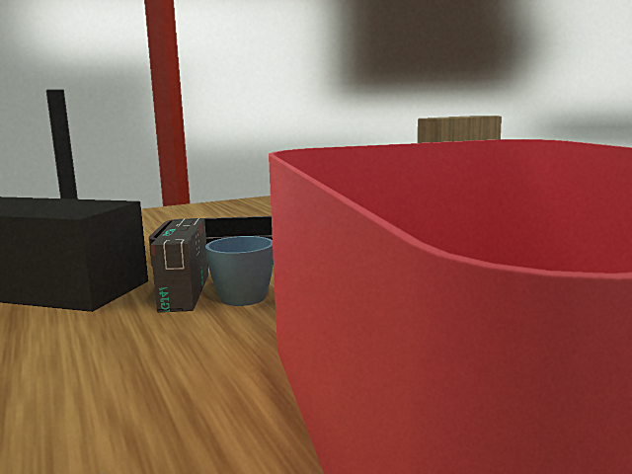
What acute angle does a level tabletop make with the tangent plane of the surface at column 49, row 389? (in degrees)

approx. 0 deg

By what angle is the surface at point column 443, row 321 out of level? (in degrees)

approx. 90 deg

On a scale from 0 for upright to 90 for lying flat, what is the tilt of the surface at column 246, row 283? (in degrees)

approx. 13 deg

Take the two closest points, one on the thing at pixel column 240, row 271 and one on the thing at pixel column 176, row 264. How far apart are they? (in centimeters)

approx. 1 centimetre

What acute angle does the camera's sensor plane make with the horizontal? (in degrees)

approx. 76 deg

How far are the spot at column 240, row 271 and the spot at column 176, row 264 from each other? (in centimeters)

approx. 5 centimetres

